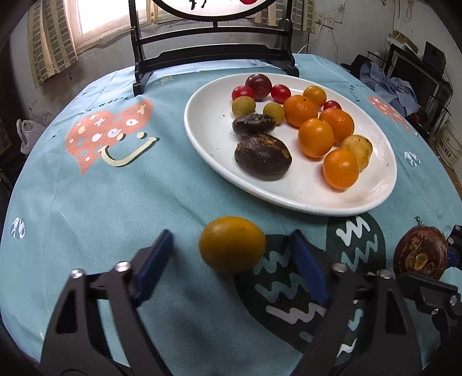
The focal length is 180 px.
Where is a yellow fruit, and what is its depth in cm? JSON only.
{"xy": [231, 243], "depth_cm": 9.5}
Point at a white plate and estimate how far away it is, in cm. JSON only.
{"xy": [302, 189], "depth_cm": 14.5}
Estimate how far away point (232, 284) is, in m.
0.11
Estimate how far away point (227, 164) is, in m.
0.15
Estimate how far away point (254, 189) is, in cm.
11.0
